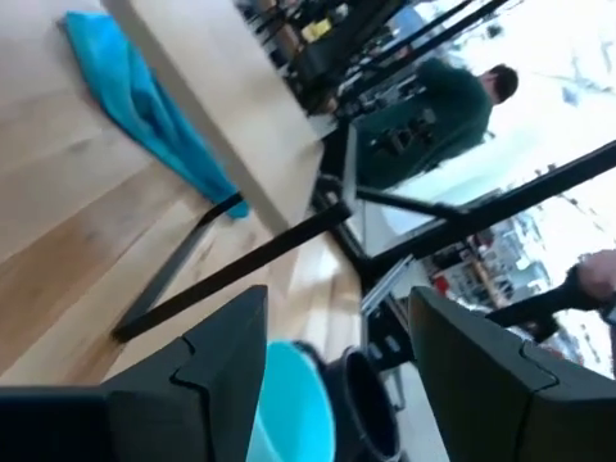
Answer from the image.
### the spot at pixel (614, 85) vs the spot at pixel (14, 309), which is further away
spot at pixel (614, 85)

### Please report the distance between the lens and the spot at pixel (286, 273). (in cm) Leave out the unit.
55.8

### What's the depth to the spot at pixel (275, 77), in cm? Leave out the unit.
37.8

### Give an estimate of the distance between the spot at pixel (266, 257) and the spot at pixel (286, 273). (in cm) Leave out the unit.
32.7

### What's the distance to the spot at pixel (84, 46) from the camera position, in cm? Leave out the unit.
38.5

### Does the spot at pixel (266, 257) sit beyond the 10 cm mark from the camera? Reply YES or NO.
YES

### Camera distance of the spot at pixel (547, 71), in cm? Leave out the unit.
359.2

